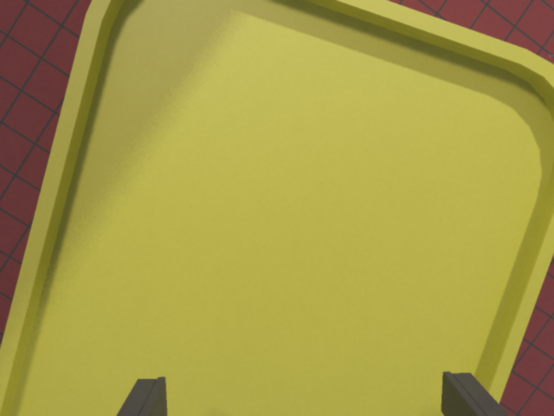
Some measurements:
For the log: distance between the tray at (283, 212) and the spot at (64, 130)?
8.7 centimetres
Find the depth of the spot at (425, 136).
16.4 centimetres
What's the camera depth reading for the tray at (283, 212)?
16.4 centimetres
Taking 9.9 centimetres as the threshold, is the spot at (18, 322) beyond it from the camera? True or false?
true
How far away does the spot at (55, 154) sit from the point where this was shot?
14.8 centimetres
